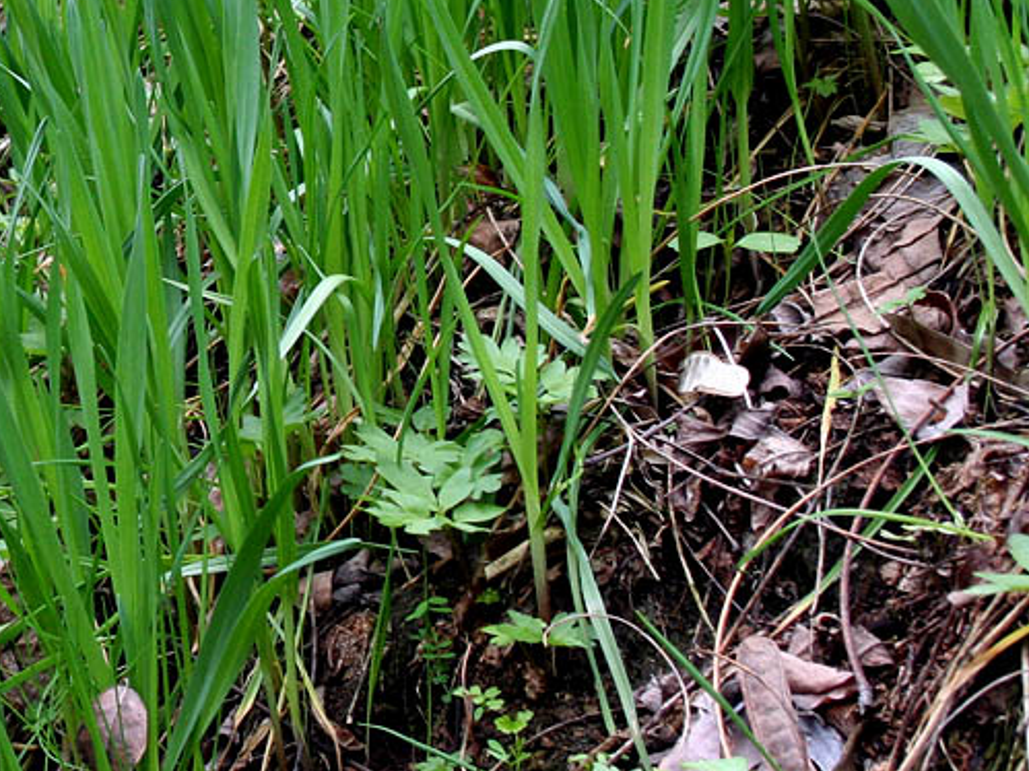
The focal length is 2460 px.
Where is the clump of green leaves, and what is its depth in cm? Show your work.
Pixel: (427, 477)
Edge pixels: (343, 468), (500, 487)
Apparent span = √((500 - 343)² + (487 - 468)²) = 158 px
Physical span ≈ 7.1 cm
Distance = focal length × physical span / apparent span = 2460 × 7.1 / 158 = 110.5 cm
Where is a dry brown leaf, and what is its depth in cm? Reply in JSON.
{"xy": [780, 722], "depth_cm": 100.0}
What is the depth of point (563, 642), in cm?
105.4
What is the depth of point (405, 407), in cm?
114.9
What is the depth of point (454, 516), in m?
1.09
